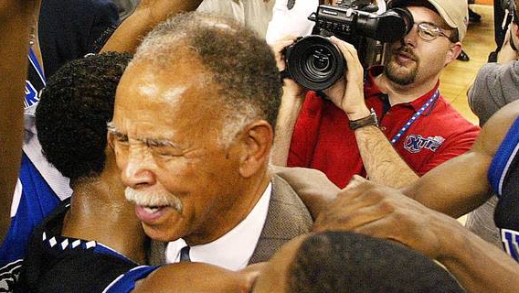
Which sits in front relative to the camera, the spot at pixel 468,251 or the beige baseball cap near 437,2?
spot at pixel 468,251
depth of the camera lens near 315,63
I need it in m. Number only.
2.53
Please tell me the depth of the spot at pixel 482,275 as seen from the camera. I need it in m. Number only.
1.83
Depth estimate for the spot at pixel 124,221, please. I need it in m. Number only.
1.94
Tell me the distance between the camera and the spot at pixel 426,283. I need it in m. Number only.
1.54
